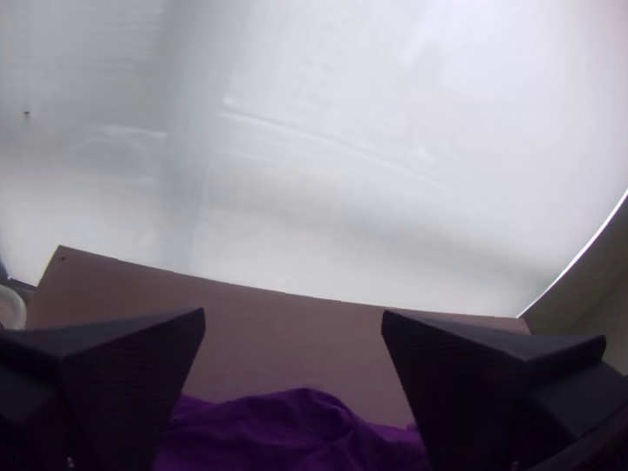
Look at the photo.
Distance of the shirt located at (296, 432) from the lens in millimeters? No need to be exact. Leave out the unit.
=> 325
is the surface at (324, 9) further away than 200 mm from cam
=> yep
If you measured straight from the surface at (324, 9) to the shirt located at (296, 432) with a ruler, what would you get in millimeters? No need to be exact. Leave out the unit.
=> 567
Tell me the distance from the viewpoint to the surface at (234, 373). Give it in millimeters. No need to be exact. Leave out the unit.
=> 373
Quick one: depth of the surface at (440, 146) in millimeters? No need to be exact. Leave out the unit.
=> 501
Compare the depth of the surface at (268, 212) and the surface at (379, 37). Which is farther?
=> surface at (268, 212)
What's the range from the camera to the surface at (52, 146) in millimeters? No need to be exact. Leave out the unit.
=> 373
